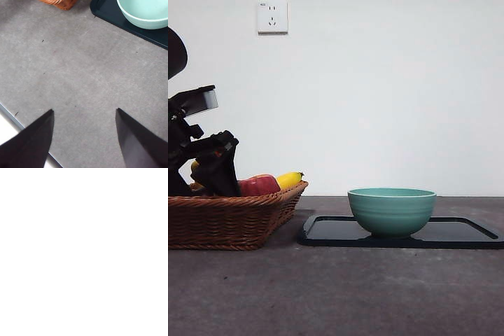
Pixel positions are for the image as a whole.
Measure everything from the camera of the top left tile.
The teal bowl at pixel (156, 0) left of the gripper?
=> No
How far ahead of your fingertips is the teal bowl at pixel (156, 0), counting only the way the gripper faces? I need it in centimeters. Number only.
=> 26.2
